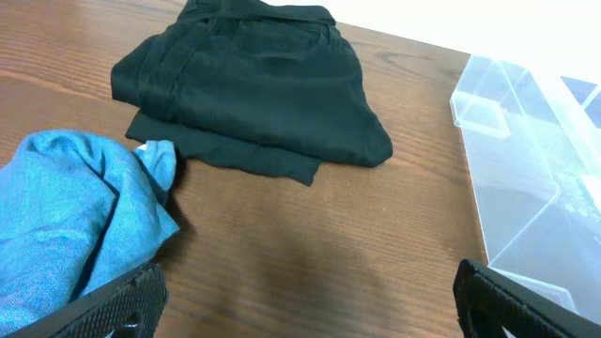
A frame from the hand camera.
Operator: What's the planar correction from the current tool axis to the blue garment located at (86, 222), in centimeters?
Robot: 11.7 left, 2.6 down
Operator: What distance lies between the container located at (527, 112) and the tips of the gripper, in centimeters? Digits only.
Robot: 24.1
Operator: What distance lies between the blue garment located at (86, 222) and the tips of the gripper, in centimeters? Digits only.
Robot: 13.5
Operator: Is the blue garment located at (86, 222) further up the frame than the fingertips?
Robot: yes
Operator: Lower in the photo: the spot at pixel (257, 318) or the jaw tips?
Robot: the spot at pixel (257, 318)
